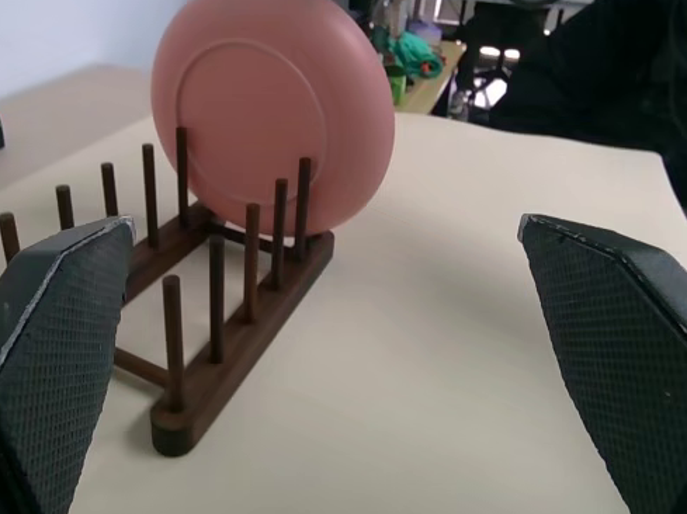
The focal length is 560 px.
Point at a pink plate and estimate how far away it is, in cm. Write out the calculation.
Location: (271, 77)
Edge pixels: (194, 0), (354, 214)
Apparent size = sqrt((354 - 194)^2 + (214 - 0)^2) = 267 px
Real size ≈ 15.5 cm
Distance from the camera = focal length * real size / apparent size = 560 * 15.5 / 267 = 32.5 cm
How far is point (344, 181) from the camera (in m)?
0.32
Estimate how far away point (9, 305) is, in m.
0.07
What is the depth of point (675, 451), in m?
0.06
